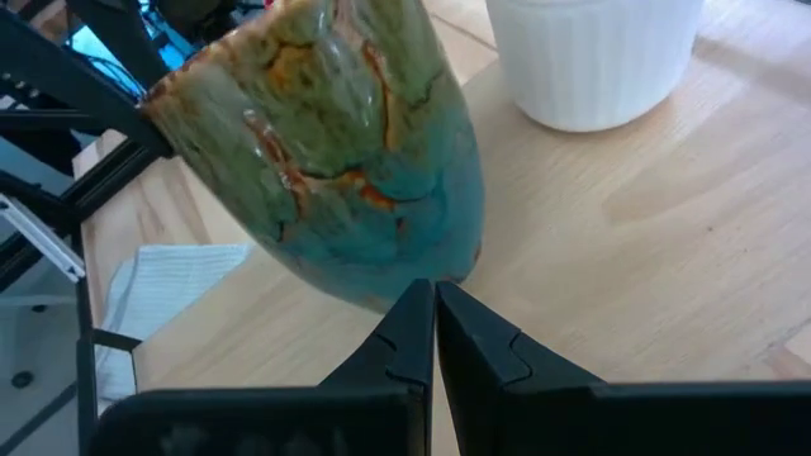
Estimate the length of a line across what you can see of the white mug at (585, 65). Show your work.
True size ≈ 8.0 cm
Opposite edges: (502, 65), (686, 65)
Apparent size = 686 - 502 = 184 px
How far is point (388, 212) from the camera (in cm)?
13.4
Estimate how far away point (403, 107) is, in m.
0.116
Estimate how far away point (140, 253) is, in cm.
51.0
